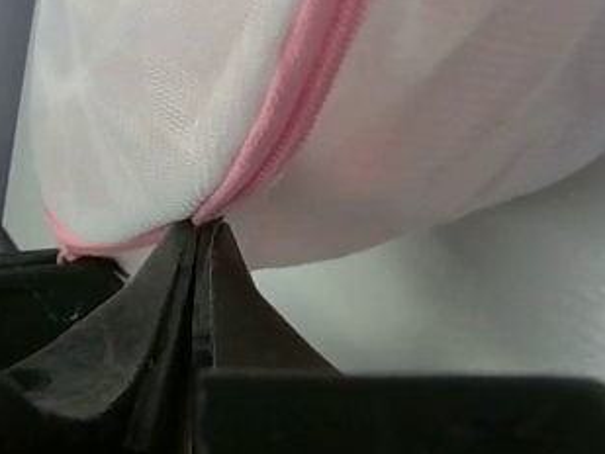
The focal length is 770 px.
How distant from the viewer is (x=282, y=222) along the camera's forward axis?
0.155 metres

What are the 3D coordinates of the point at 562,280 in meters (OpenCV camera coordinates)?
(0.072, 0.014, 0.224)

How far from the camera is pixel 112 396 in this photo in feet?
0.220

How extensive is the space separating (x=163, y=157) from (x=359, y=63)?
43mm

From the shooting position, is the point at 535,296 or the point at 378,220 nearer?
the point at 378,220

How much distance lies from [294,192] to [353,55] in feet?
0.105

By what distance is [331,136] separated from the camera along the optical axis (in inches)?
5.31

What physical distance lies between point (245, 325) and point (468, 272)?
167 millimetres

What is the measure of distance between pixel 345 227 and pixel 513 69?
0.154ft

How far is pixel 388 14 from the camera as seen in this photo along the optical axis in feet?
0.401

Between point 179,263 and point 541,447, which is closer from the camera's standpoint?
point 541,447

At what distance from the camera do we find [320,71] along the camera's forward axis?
121mm

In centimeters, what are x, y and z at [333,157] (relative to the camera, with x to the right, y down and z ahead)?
(0.5, -1.3, 14.0)

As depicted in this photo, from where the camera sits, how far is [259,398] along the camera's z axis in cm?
3.4

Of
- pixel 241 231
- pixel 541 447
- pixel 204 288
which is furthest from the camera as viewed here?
pixel 241 231

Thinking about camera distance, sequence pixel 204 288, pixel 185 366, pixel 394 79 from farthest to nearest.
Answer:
pixel 394 79 → pixel 204 288 → pixel 185 366

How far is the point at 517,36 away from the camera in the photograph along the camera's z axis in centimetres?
14.0

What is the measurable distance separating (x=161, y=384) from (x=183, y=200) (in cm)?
6.6

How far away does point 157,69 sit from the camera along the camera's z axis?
0.485ft

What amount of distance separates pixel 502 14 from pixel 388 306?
15.7cm

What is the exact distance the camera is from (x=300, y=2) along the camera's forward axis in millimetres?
116

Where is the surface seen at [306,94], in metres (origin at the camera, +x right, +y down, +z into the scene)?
(0.001, -0.021, 0.122)

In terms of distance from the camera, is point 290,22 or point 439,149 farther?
point 439,149
